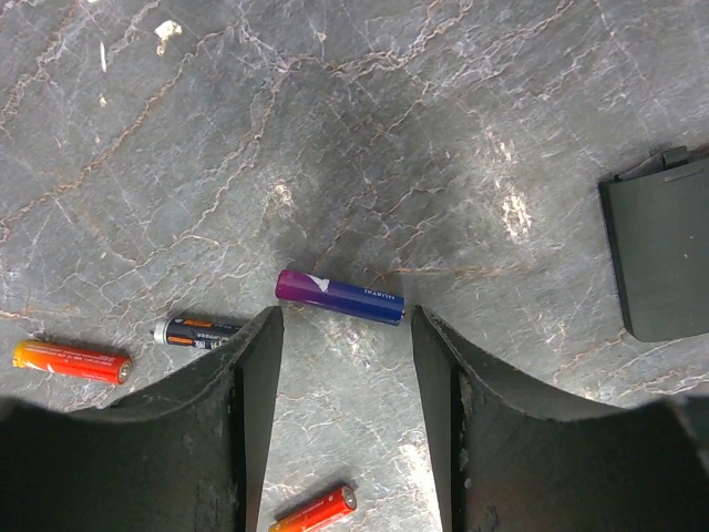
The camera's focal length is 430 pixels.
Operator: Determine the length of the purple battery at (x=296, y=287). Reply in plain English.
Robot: The maximum extent of the purple battery at (x=296, y=287) is roughly 1.7 inches.
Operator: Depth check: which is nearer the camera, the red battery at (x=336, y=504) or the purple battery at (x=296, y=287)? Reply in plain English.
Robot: Of the red battery at (x=336, y=504) and the purple battery at (x=296, y=287), the camera is closer to the purple battery.
